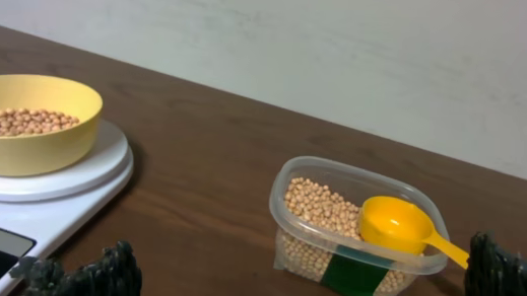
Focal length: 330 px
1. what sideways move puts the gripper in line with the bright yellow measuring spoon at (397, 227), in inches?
Right 3.5 inches.
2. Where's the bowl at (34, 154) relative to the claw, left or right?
Left.
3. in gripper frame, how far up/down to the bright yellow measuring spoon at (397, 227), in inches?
Down 4.3 inches.
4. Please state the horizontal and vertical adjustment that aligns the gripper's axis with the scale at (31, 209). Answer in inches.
Left 8.6 inches, down 3.1 inches.
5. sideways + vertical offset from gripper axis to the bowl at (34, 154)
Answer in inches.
Left 8.0 inches, down 1.2 inches.
